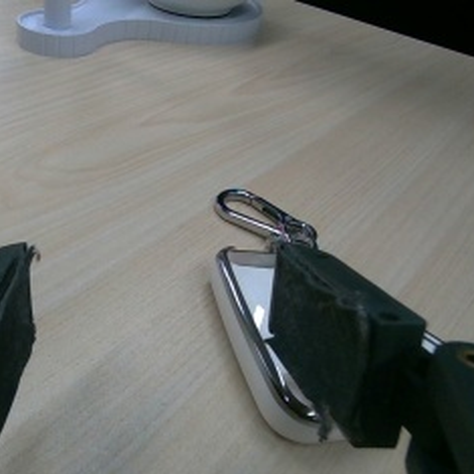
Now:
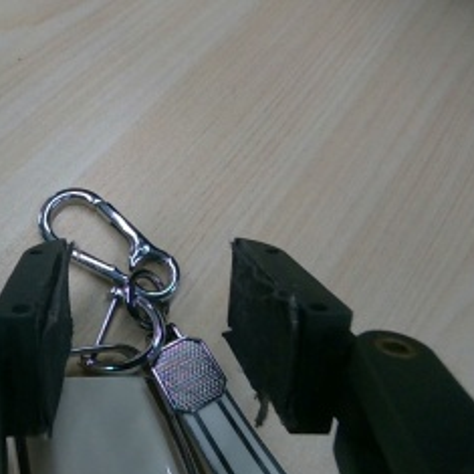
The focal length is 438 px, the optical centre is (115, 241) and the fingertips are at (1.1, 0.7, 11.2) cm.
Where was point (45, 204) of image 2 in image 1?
[219, 194]
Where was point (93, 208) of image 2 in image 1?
[250, 202]
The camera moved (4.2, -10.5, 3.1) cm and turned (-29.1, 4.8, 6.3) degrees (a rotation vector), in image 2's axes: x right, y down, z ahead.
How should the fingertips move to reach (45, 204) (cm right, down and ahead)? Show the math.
In image 1: (219, 194)
Lens distortion: small
Corrected for the turn = (219, 194) rotated by (29.1, -4.8, -6.3) degrees = (178, -77)
Disparity in y = -77 - 204 = -281 px
Pixels from centre = -77 - 241 = -318 px
Depth = (focal length × move down - pixels from centre × move ahead) / disparity = (438 × (-10.5) - (-318) × 3.1) / (-281) = (-4599 - (-985.8)) / (-281) = -3613.2 / (-281) = 12.9 cm
Right of the camera = (x - centre x) × depth / focal length = (45 - 115) × 12.9 / 438 = -2.1 cm
Down from the camera = (y - centre y) × depth / focal length = (204 - 241) × 12.9 / 438 = -1.1 cm
From the fingertips = (right, down, depth) - fingertips = (-2.1, -1.1, 12.9) - (1.1, 0.7, 11.2) = (-3.2, -1.8, 1.7) cm
Would the fingertips close on that exact spot? no
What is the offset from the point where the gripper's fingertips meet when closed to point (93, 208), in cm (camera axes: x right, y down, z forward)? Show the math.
In image 1: (250, 202)
Lens distortion: small
Corrected for the turn = (250, 202) rotated by (29.1, -4.8, -6.3) degrees = (214, -69)
Disparity in y = -69 - 208 = -277 px
Pixels from centre = -69 - 241 = -310 px
Depth = (focal length × move down - pixels from centre × move ahead) / disparity = (438 × (-10.5) - (-310) × 3.1) / (-277) = (-4599 - (-961)) / (-277) = -3638 / (-277) = 13.1 cm
Right of the camera = (x - centre x) × depth / focal length = (93 - 115) × 13.1 / 438 = -0.7 cm
Down from the camera = (y - centre y) × depth / focal length = (208 - 241) × 13.1 / 438 = -1.0 cm
From the fingertips = (right, down, depth) - fingertips = (-0.7, -1.0, 13.1) - (1.1, 0.7, 11.2) = (-1.8, -1.7, 1.9) cm
Would the fingertips close on that exact spot? no
